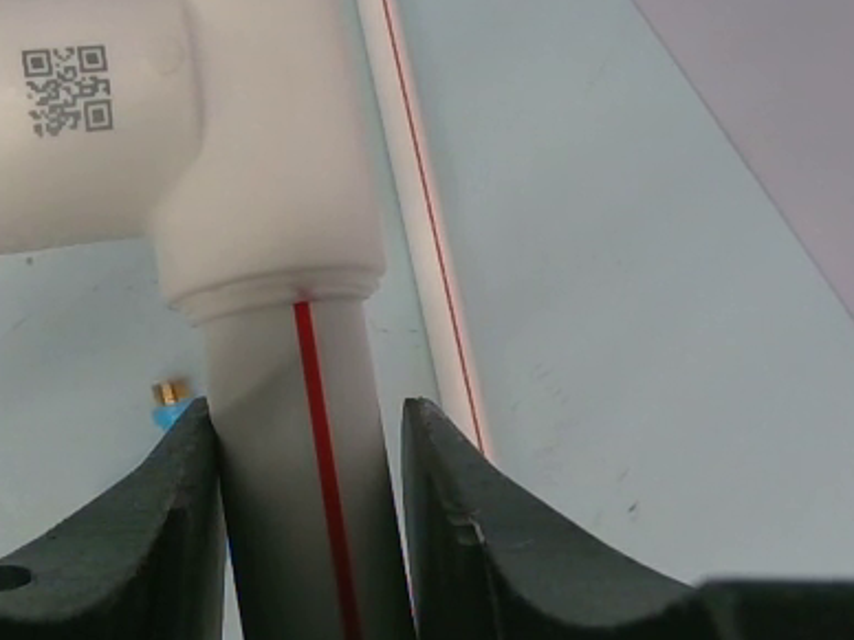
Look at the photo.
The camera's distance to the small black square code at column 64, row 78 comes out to 115 millimetres.
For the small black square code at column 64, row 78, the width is 11 millimetres.
